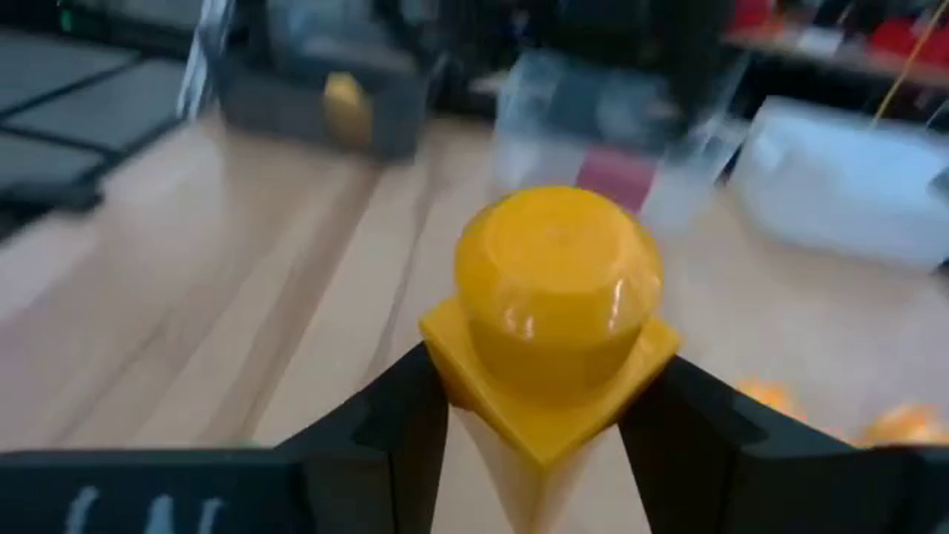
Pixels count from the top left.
Operator: How wide do my fingers need to spread to hold the yellow single-stud block at [549, 340]? No need to be exact.
Robot: 38 millimeters
Operator: Give me the range from the camera to the yellow single-stud block at [549, 340]. No need to be exact.
Robot: 65 millimeters
